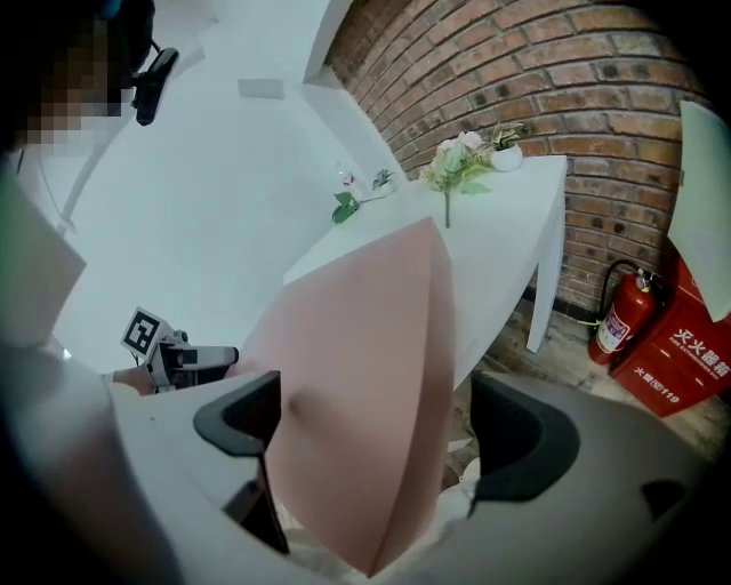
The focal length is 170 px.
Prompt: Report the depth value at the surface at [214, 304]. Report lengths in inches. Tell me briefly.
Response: The camera is 28.8 inches from the surface at [214, 304].

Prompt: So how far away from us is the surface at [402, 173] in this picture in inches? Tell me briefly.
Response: That's 31.6 inches.

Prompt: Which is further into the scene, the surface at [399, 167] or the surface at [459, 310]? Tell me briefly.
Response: It would be the surface at [399, 167].

